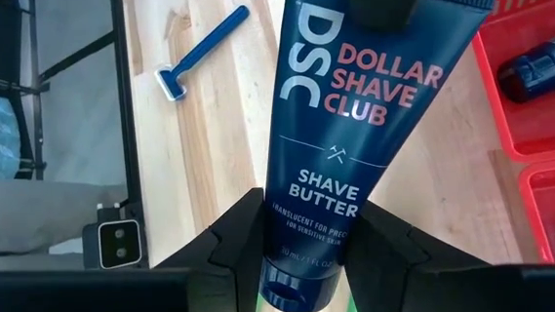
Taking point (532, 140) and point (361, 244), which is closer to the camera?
point (361, 244)

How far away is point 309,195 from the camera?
8.3cm

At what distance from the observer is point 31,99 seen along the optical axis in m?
2.012

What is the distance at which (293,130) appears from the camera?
0.258ft

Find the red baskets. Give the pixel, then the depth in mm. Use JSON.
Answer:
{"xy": [540, 105], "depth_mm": 200}

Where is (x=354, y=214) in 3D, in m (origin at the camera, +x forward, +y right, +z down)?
(0.085, 0.021, 0.016)

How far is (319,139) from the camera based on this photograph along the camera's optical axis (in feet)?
0.253

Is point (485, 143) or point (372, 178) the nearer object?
point (372, 178)

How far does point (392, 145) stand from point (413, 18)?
0.028 m

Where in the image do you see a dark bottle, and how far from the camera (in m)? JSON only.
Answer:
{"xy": [550, 66], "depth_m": 0.180}

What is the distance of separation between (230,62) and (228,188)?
0.122 meters

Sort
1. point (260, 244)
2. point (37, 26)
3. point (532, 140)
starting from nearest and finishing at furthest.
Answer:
point (260, 244), point (532, 140), point (37, 26)

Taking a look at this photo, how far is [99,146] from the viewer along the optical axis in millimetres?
1663

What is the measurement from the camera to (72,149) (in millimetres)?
1768

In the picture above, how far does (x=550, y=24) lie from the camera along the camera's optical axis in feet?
0.664

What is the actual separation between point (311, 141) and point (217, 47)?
272mm

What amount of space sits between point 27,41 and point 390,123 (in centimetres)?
274.8

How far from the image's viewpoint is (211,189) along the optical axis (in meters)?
0.306

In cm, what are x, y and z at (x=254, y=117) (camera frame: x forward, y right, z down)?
(29.3, -2.1, -3.5)

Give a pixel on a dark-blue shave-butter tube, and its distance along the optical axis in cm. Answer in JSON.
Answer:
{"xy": [350, 124], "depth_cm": 7.4}
